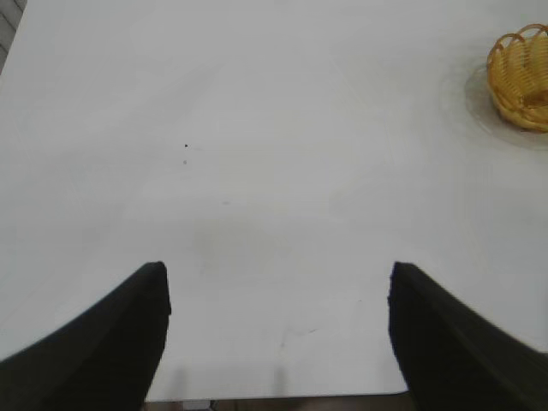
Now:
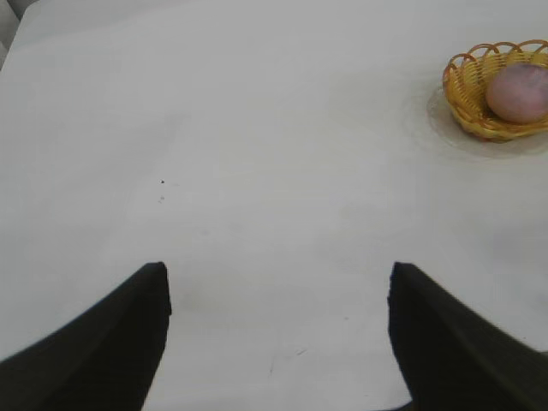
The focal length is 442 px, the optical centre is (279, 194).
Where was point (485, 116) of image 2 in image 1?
[526, 104]
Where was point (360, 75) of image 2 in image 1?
[398, 45]
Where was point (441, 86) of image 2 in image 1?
[483, 66]
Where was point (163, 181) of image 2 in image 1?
[186, 145]
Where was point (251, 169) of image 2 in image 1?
[275, 139]
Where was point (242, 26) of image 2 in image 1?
out of view
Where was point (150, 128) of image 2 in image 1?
[175, 85]
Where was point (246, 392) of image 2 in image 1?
[253, 364]
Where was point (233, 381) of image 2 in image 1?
[241, 352]
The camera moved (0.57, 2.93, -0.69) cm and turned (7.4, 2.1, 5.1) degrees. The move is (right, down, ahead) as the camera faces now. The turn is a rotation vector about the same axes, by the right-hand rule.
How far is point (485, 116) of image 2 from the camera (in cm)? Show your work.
Match in image 1: (526, 104)
Lens distortion: small
Corrected for the turn = (526, 104) rotated by (-7.4, -2.1, -5.1) degrees = (494, 143)
Parallax in y = 143 - 116 = 27 px
Pixels from centre = 143 - 194 = -51 px
Depth = (focal length * move down - pixels from centre * move ahead) / parallax = (442 * 2.93 - (-51) * (-0.69)) / 27 = (1295.06 - 35.19) / 27 = 1259.87 / 27 = 46.7 cm
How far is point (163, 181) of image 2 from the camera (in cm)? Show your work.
Match in image 1: (186, 145)
Lens distortion: small
Corrected for the turn = (186, 145) rotated by (-7.4, -2.1, -5.1) degrees = (168, 211)
Parallax in y = 211 - 181 = 30 px
Pixels from centre = 211 - 194 = 17 px
Depth = (focal length * move down - pixels from centre * move ahead) / parallax = (442 * 2.93 - 17 * (-0.69)) / 30 = (1295.06 - (-11.73)) / 30 = 1306.79 / 30 = 43.6 cm
